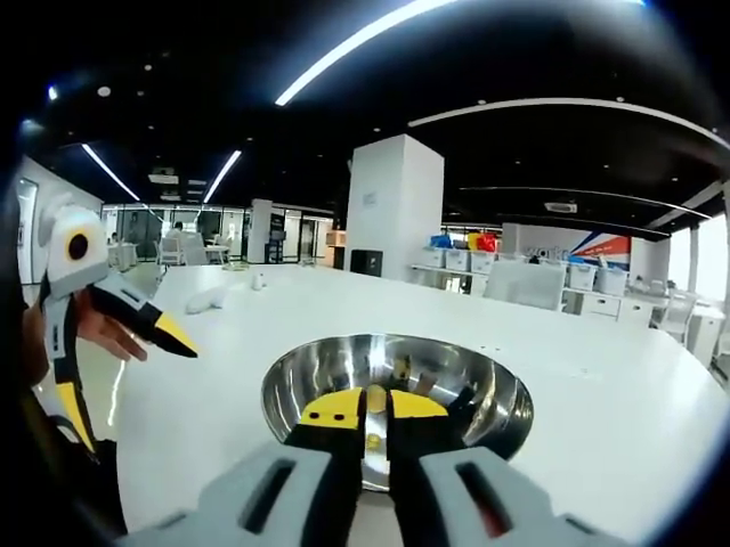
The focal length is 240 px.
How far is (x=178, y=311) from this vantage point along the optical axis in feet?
1.524

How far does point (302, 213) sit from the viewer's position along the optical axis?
217.50 inches

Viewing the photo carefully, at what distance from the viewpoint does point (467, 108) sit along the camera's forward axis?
218.3cm

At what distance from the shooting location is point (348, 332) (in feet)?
1.679

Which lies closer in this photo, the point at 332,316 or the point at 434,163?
the point at 332,316

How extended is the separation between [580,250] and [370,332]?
7629 millimetres

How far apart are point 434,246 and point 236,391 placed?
107.71 inches

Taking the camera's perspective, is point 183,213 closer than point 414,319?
No

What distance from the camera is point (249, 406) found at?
0.221 meters

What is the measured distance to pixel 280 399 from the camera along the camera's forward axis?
14.9cm

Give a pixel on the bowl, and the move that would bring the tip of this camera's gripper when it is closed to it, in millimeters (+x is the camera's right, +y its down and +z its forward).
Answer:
(502, 393), offset (90, 39, 28)

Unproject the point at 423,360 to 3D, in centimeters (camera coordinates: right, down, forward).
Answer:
(4.8, 8.4, 22.6)

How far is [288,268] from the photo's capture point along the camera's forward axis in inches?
62.86

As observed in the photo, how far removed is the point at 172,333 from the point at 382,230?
2961mm

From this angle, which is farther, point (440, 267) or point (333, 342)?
point (440, 267)

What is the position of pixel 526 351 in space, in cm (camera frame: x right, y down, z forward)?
(32.3, 16.2, 42.5)

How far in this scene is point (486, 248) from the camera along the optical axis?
2226 mm

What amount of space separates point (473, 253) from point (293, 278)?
6.057ft
